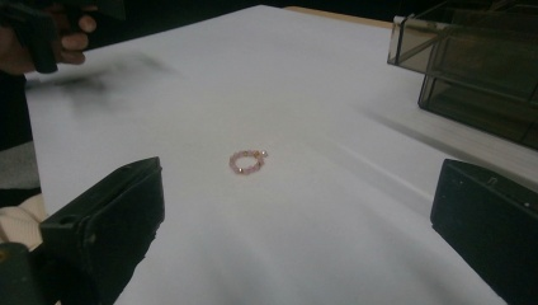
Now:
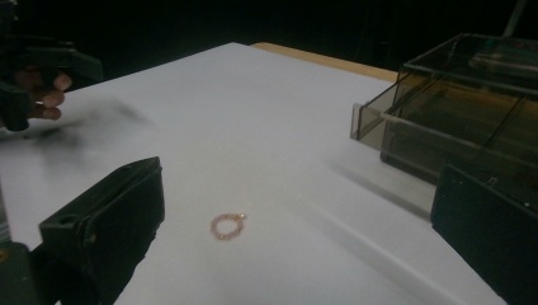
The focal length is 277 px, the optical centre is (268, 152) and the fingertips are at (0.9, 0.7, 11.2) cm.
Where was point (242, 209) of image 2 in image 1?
[263, 146]
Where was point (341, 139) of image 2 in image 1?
[375, 87]
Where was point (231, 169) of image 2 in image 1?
[254, 112]
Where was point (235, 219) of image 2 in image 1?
[255, 155]
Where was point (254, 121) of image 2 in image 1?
[281, 72]
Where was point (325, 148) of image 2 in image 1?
[356, 95]
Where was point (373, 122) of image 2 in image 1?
[415, 49]
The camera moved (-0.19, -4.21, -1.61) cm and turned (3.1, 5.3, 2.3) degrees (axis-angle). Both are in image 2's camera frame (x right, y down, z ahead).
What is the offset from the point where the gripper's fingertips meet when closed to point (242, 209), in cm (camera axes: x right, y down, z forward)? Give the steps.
Same point in image 1: (263, 146)
Lens distortion: small
With the camera's turn undone = (263, 146) rotated by (-3.1, -5.3, -2.3) degrees = (237, 162)
Parallax in y = 162 − 209 = -47 px
Pixels from centre = 162 − 152 = 10 px
Depth = (focal length × move down − pixels from centre × move ahead) ÷ parallax = (277 × (-4.21) − 10 × (-1.61)) ÷ (-47) = (-1166.17 − (-16.1)) ÷ (-47) = -1150.07 ÷ (-47) = 24.5 cm
Right of the camera = (x − centre x) × depth ÷ focal length = (242 − 268) × 24.5 ÷ 277 = -2.3 cm
Down from the camera = (y − centre y) × depth ÷ focal length = (209 − 152) × 24.5 ÷ 277 = 5.0 cm
From the fingertips = (right, down, depth) − fingertips = (-2.3, 5.0, 24.5) − (0.9, 0.7, 11.2) = (-3.2, 4.3, 13.3) cm
Between the fingers? no
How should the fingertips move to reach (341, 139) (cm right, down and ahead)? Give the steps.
Same point in image 1: (375, 87)
Lens distortion: small
With the camera's turn undone = (375, 87) rotated by (-3.1, -5.3, -2.3) degrees = (343, 101)
Parallax in y = 101 − 139 = -38 px
Pixels from centre = 101 − 152 = -51 px
Depth = (focal length × move down − pixels from centre × move ahead) ÷ parallax = (277 × (-4.21) − (-51) × (-1.61)) ÷ (-38) = (-1166.17 − 82.11) ÷ (-38) = -1248.28 ÷ (-38) = 32.8 cm
Right of the camera = (x − centre x) × depth ÷ focal length = (341 − 268) × 32.8 ÷ 277 = 8.6 cm
Down from the camera = (y − centre y) × depth ÷ focal length = (139 − 152) × 32.8 ÷ 277 = -1.5 cm
From the fingertips = (right, down, depth) − fingertips = (8.6, -1.5, 32.8) − (0.9, 0.7, 11.2) = (7.7, -2.2, 21.6) cm
Between the fingers? no
